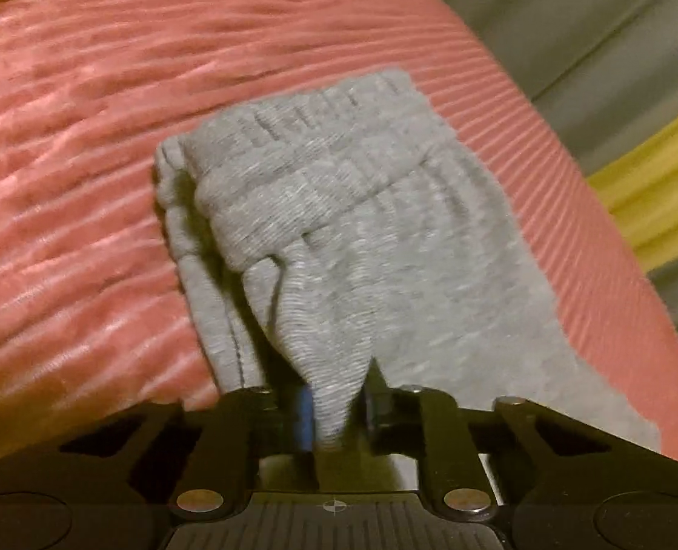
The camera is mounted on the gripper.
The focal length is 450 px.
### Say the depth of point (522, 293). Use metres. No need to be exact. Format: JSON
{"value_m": 0.23}

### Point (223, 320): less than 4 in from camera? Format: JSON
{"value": false}

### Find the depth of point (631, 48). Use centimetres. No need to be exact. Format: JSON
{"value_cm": 94}

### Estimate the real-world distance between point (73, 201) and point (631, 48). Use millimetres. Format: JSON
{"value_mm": 1337}

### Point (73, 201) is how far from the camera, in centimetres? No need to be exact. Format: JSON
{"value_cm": 15}

